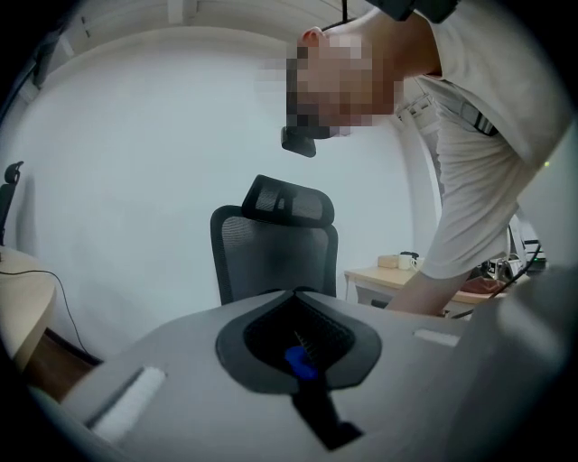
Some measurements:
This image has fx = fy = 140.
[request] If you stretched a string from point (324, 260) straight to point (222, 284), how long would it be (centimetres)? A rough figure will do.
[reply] 39 cm.
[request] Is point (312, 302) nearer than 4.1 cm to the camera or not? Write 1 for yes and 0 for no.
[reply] 0
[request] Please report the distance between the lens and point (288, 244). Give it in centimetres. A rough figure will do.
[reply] 49 cm.
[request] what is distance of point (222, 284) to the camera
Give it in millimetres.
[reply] 368 mm.
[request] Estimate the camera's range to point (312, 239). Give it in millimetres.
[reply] 531 mm.
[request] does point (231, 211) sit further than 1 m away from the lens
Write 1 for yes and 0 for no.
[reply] 0
